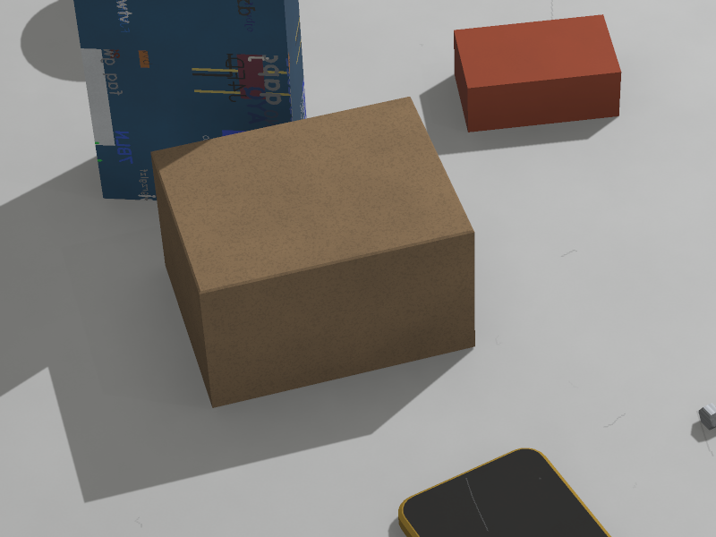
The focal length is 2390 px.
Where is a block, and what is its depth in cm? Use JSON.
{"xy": [536, 72], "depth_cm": 112.2}
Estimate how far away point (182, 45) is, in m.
1.04
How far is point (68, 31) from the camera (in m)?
1.20
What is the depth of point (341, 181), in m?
1.01
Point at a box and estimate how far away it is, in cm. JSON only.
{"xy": [315, 250], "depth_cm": 98.0}
